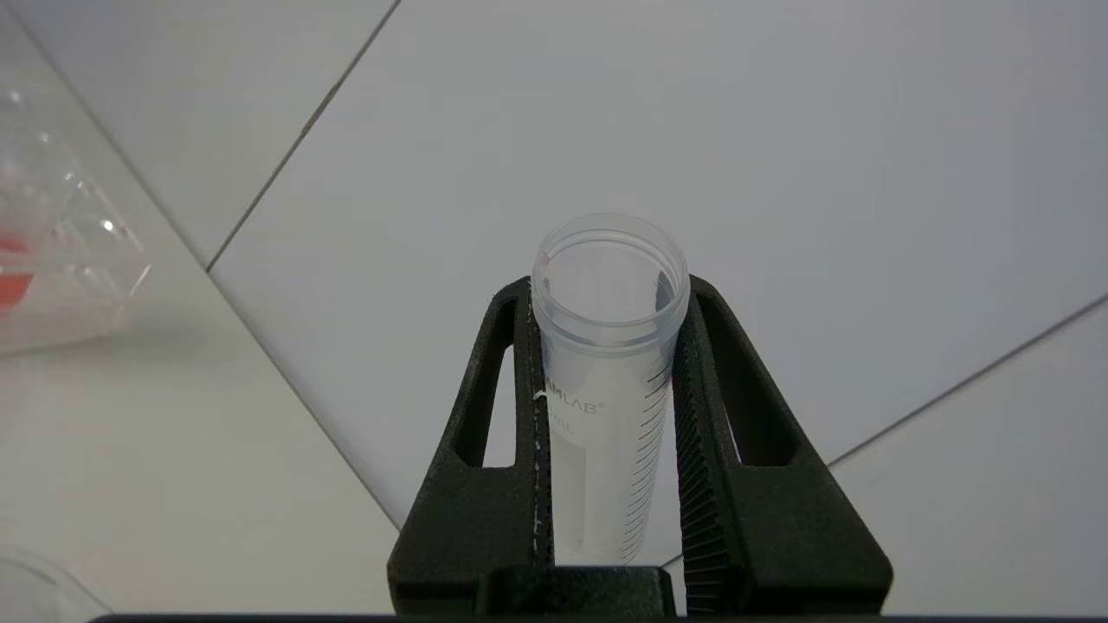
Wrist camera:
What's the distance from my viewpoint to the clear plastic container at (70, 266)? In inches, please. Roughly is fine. roughly 13 inches
